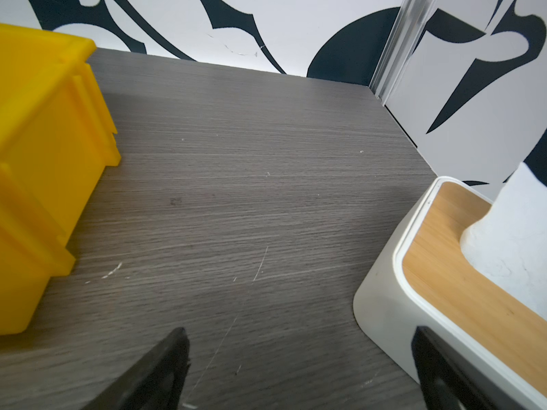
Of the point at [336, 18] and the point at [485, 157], the point at [485, 157] is lower.
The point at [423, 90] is 4.2 centimetres above the work surface.
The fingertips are 5.5 centimetres off the work surface.
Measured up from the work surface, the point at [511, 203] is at 8.6 centimetres.
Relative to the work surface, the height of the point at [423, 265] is 6.0 centimetres.
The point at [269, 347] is 0.0 centimetres above the work surface.
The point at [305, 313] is 0.0 centimetres above the work surface.
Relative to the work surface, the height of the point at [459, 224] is 6.1 centimetres.
